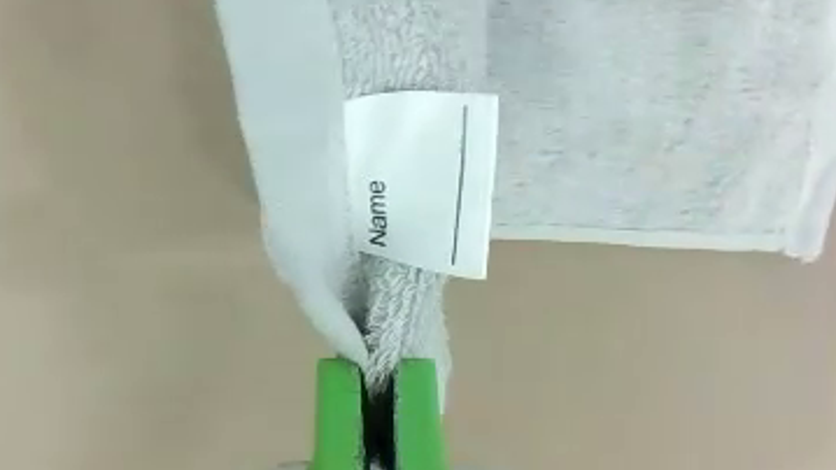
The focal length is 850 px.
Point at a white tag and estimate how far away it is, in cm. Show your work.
Position in the image: (424, 184)
Edge pixels: (348, 184), (494, 184)
Apparent span = 494 - 348 = 146 px
Actual span ≈ 2.7 cm
Depth = focal length * actual span / apparent span = 850 * 2.7 / 146 = 15.7 cm
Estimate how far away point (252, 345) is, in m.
0.285
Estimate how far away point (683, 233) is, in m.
0.271
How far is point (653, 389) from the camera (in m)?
0.304
